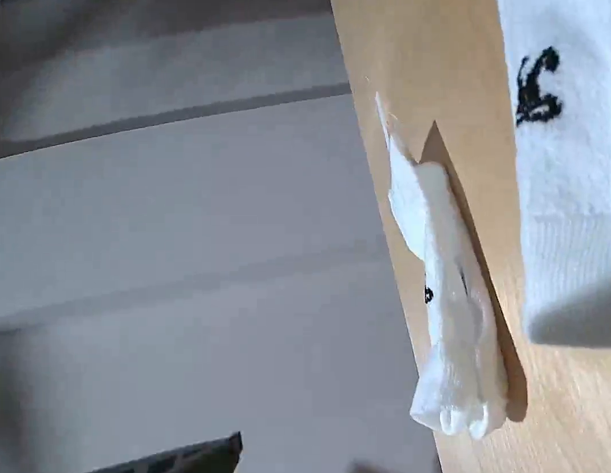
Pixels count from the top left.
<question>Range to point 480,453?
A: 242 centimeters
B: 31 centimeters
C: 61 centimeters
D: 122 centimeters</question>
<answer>B: 31 centimeters</answer>
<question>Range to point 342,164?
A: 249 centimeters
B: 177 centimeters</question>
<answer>B: 177 centimeters</answer>
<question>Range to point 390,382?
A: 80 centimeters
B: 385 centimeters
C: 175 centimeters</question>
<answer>C: 175 centimeters</answer>
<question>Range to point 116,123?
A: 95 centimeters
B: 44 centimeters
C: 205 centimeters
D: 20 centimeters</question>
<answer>C: 205 centimeters</answer>
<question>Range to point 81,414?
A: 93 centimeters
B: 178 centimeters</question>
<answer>B: 178 centimeters</answer>
